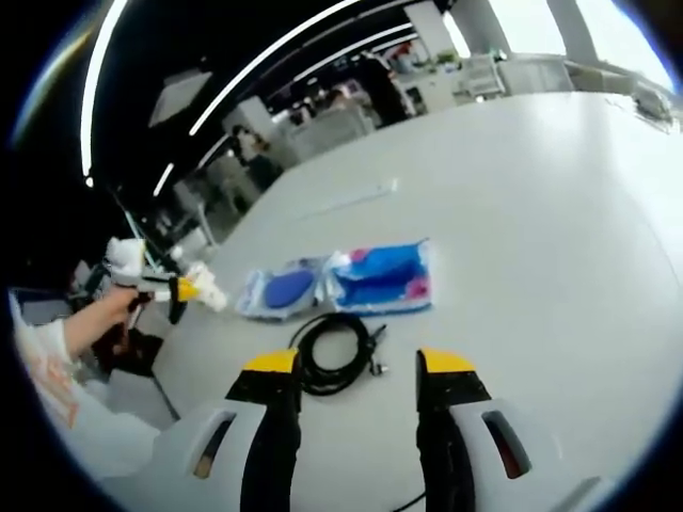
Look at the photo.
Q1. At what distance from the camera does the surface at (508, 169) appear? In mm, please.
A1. About 330mm

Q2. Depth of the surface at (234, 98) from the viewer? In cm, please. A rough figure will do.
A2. About 313cm

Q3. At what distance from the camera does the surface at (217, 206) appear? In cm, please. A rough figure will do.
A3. About 422cm

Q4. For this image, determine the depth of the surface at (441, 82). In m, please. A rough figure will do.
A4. About 2.17m

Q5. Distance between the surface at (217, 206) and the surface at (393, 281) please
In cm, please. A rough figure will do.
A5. About 507cm

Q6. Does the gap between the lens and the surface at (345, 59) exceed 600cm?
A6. No

